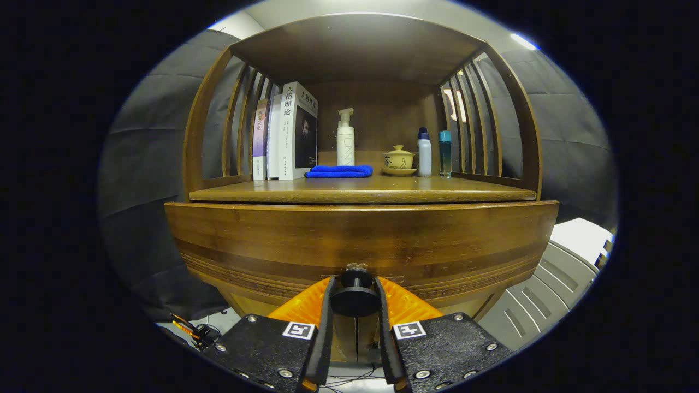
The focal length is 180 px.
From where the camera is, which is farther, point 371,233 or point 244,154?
point 244,154

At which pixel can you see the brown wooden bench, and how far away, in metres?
[360,191], 0.178 metres

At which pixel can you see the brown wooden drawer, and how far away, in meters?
(360, 240), 0.140 meters

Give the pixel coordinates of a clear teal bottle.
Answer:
[445, 153]

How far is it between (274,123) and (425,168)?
0.372 metres

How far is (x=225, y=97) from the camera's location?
629mm

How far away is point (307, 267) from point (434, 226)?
4.65 inches

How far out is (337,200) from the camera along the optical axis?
7.01 inches

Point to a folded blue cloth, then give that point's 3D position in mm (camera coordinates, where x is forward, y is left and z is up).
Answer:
(339, 171), at (376, 30, 79)

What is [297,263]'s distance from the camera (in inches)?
5.93

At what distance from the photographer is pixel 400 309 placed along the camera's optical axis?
8.4 centimetres

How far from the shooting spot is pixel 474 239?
136 millimetres

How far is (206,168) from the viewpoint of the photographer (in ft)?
2.053

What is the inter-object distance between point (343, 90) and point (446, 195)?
507 mm

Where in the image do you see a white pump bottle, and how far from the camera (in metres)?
(345, 139), 0.400 metres

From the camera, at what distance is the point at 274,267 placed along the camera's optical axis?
0.155 metres

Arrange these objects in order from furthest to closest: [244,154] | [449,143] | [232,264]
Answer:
[449,143], [244,154], [232,264]

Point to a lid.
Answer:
[398,150]

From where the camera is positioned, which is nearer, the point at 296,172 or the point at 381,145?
the point at 296,172

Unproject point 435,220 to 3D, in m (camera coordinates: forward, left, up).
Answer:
(0.133, -0.065, -0.015)

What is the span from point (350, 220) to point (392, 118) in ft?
1.559

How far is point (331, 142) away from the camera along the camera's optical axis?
0.503 metres

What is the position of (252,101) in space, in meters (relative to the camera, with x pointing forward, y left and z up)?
(0.315, 0.248, 0.286)
